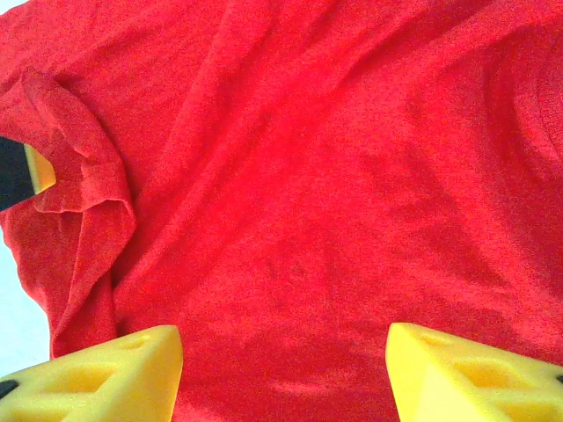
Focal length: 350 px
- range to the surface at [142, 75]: 28.2 centimetres
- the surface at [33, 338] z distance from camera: 28.0 centimetres
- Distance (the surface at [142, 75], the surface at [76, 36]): 11.7 centimetres
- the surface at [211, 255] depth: 22.1 centimetres
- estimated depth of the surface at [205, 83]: 24.4 centimetres
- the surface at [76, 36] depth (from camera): 33.4 centimetres
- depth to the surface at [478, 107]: 17.4 centimetres
